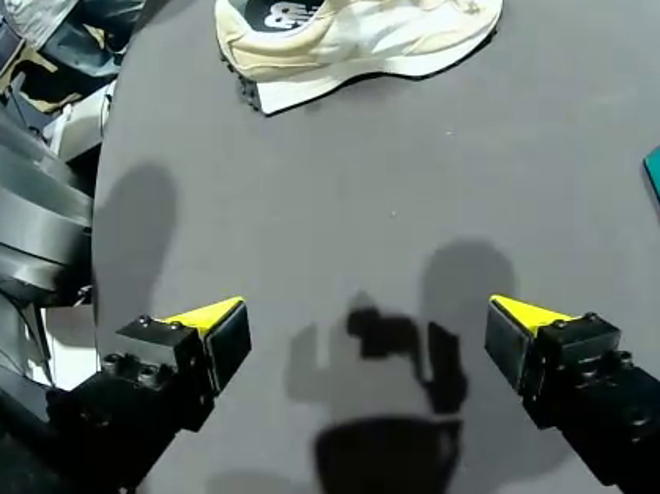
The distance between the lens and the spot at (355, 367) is 24.9 cm.
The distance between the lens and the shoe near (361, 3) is 21.1 cm.
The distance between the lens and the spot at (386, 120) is 28.3 cm.
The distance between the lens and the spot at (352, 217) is 27.3 cm.
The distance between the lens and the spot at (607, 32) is 23.9 cm.
